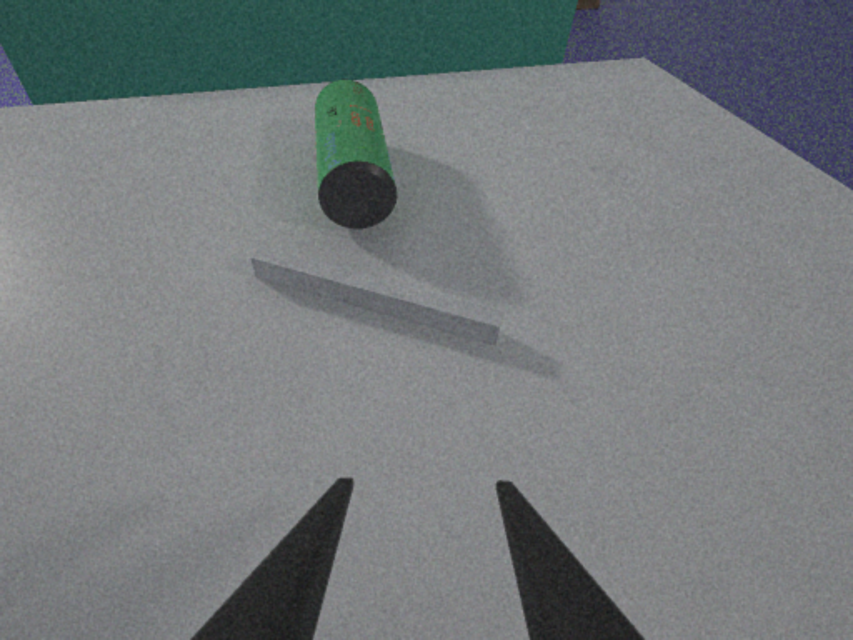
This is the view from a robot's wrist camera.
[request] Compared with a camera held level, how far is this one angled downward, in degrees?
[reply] 48
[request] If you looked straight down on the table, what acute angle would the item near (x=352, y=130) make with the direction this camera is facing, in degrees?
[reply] 13
